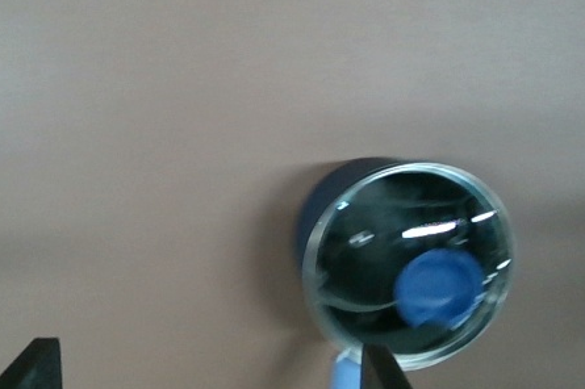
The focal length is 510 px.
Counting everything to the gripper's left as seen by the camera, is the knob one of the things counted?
no
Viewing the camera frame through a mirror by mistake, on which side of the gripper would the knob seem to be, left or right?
left
